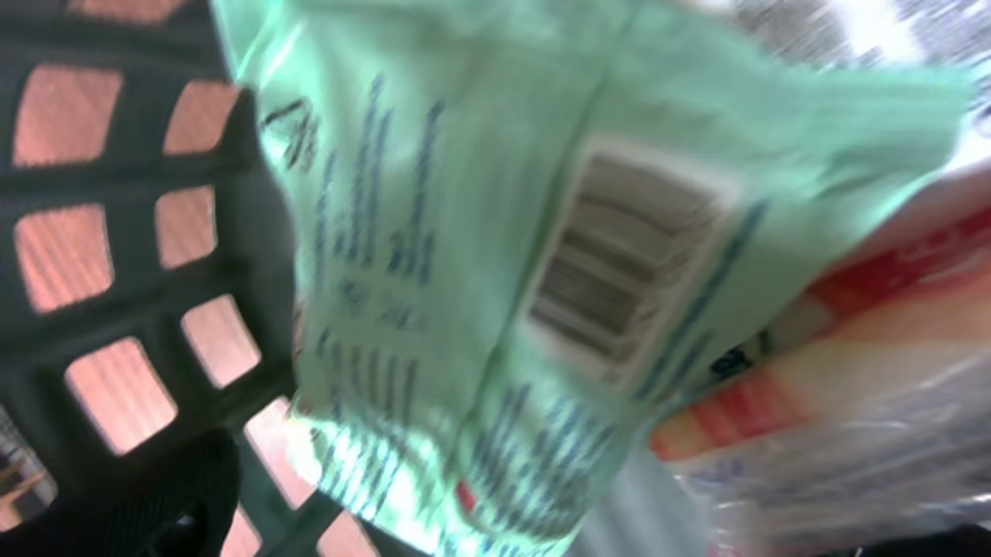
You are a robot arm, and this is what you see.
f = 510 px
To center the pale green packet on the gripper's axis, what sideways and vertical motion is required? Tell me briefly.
Move 1cm right and 6cm up.
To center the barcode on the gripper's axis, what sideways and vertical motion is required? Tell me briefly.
Move 2cm right and 5cm up.
